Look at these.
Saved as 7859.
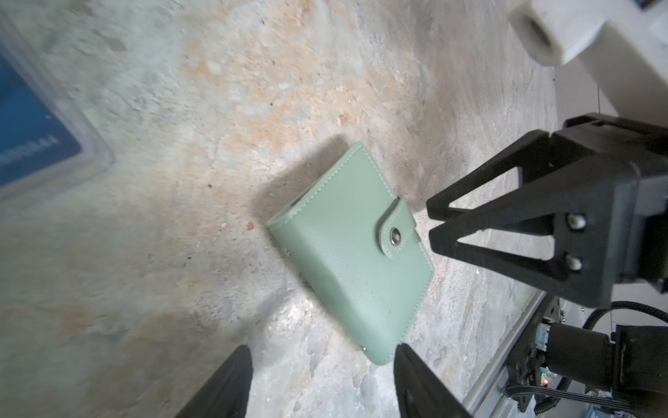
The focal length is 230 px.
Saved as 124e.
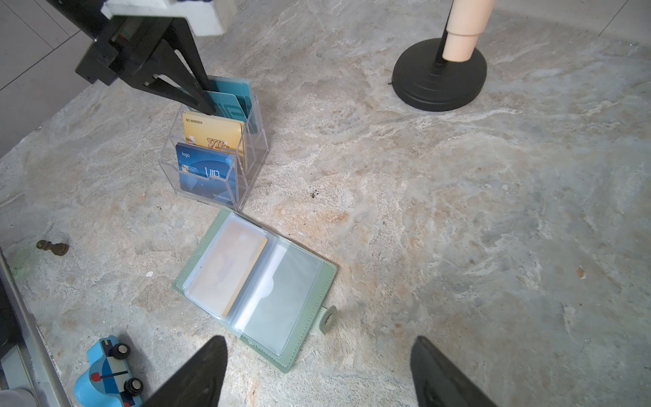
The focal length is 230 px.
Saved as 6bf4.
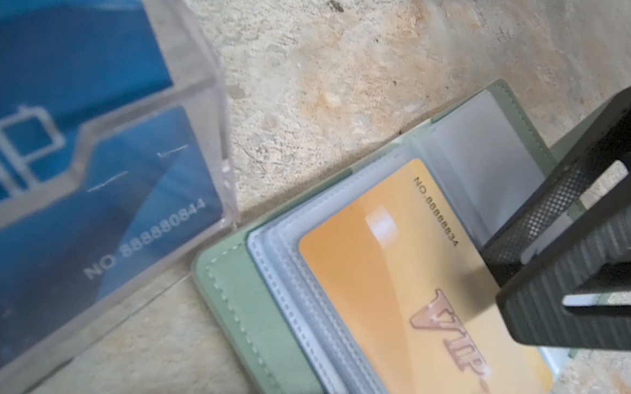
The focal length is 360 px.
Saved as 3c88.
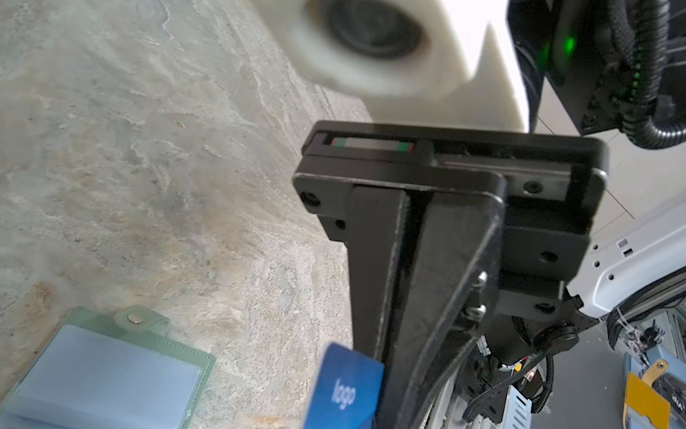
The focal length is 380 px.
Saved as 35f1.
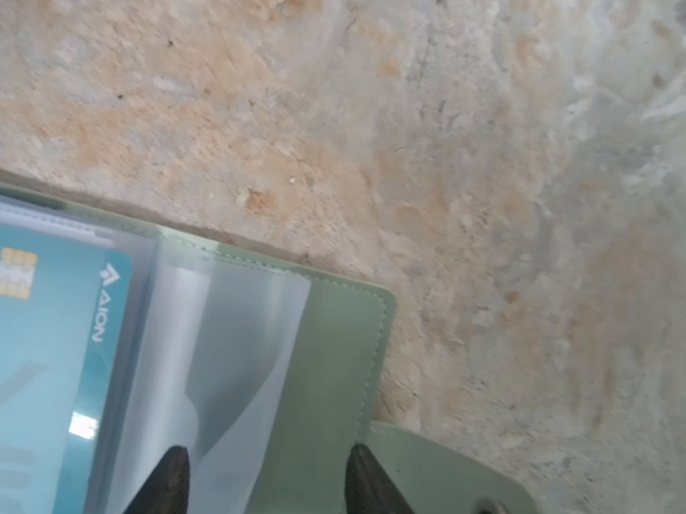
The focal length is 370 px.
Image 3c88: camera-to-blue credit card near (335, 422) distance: 3 inches
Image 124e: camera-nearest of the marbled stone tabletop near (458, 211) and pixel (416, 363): Pixel (416, 363)
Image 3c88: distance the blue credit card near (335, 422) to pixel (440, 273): 2 inches
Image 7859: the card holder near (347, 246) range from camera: 5 inches
